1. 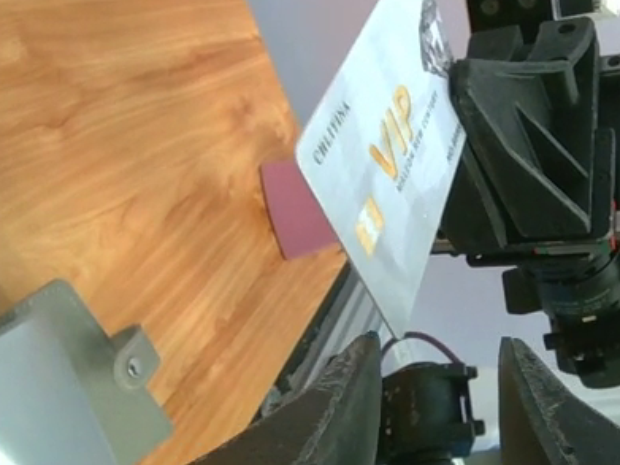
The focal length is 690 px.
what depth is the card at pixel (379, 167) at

14.7 centimeters

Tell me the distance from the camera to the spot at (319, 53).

79.1 centimeters

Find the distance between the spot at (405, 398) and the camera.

55.2 centimeters

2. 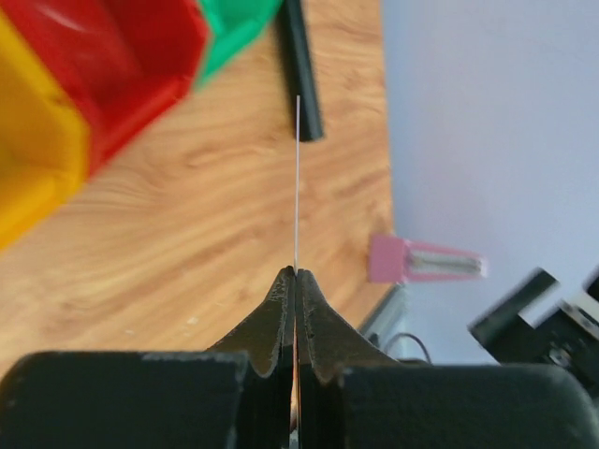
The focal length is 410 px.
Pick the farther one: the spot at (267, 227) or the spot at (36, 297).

the spot at (267, 227)

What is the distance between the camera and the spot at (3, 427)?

3.0 centimeters

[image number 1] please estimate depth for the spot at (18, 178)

41.0 centimeters

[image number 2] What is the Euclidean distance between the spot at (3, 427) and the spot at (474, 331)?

39.9 centimeters

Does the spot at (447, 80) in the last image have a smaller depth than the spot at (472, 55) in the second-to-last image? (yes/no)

no

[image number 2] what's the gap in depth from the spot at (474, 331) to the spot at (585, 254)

38.4 centimeters

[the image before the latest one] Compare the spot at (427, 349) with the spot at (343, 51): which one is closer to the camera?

the spot at (343, 51)

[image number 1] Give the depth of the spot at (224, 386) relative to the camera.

52.4 centimeters

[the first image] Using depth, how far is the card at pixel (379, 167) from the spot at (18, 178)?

31.3 centimeters

